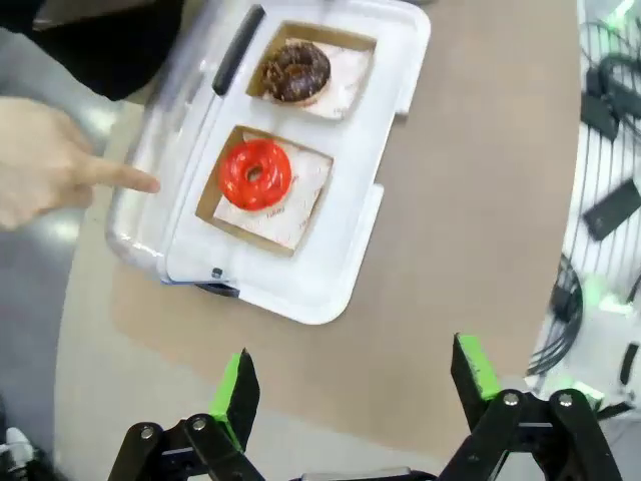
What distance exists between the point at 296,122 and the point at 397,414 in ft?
1.29

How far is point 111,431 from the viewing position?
1.49 m

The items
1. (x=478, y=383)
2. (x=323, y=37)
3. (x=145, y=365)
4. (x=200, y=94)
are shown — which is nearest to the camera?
(x=478, y=383)

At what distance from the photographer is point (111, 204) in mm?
315

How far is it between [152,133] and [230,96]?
0.723ft

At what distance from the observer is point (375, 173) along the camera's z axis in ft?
1.37

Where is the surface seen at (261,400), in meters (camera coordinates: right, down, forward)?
(-0.075, 0.205, 0.446)

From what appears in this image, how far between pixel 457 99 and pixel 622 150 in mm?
411

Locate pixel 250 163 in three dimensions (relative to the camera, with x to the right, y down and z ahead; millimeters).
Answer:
(-82, -99, 429)

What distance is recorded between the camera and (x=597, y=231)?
1.631 ft

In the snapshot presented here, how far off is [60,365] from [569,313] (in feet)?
7.22

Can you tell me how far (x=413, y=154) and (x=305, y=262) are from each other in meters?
0.19

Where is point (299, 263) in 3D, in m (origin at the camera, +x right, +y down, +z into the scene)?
(-0.023, 0.022, 0.439)

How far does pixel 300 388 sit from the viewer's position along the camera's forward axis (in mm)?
438

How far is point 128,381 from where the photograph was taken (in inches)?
58.15

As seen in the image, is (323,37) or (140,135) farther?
(323,37)

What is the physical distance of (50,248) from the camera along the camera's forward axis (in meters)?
1.62

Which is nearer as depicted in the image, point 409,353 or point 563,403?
point 563,403

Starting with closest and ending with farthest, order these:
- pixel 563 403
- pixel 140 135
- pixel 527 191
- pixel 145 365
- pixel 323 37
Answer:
pixel 563 403 < pixel 140 135 < pixel 527 191 < pixel 323 37 < pixel 145 365

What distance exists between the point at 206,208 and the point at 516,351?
1.426 ft

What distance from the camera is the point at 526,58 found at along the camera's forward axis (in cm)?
41.7

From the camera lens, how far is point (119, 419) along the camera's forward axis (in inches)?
58.39

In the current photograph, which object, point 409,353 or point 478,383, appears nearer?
point 478,383
